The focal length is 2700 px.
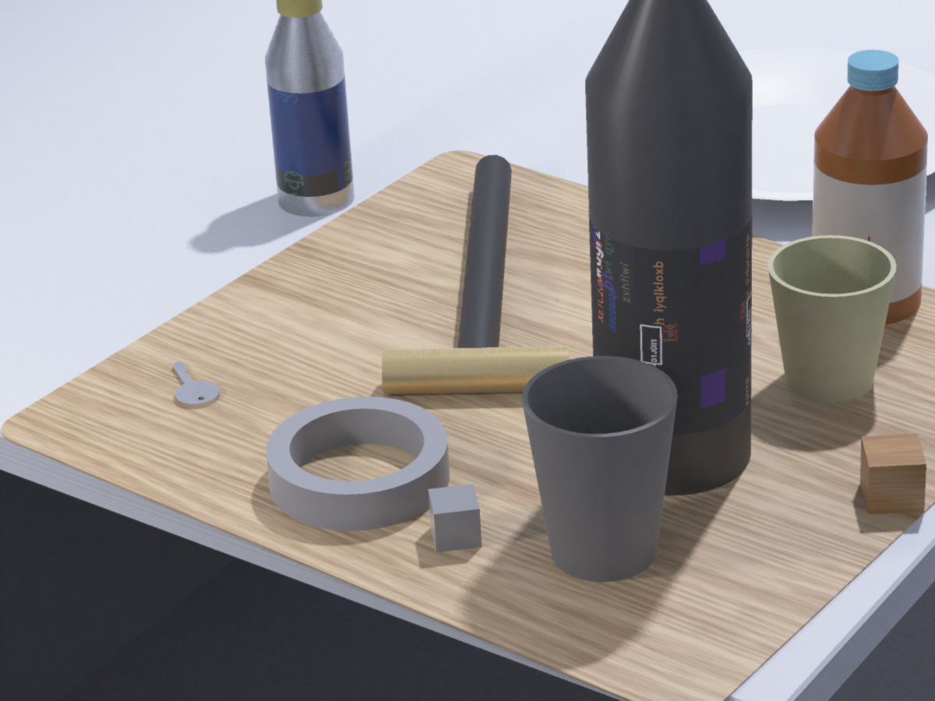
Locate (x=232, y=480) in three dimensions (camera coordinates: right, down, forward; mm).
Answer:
(-133, 74, 1535)

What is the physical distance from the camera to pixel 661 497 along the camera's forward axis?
55.98 inches

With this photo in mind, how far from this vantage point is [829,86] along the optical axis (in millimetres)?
1926

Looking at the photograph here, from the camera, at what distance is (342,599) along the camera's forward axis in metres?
2.622

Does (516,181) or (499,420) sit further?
(516,181)

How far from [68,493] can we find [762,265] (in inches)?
18.32

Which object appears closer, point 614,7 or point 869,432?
point 869,432

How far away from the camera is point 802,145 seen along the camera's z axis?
186.2cm

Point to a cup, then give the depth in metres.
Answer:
[830,313], 1.535 metres

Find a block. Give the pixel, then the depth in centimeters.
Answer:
[893, 473], 146.1 centimeters

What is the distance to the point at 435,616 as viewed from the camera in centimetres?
141.3

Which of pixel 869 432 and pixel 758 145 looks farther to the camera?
pixel 758 145

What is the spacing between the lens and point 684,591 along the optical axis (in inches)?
55.95

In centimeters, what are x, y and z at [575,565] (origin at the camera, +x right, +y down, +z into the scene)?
(5.7, 11.4, 143.1)

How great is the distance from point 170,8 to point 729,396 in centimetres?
81.2

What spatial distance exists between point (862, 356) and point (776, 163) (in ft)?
1.016

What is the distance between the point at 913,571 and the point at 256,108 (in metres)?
0.721

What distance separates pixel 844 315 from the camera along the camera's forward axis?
1.536 m

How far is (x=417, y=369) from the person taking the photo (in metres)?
1.591
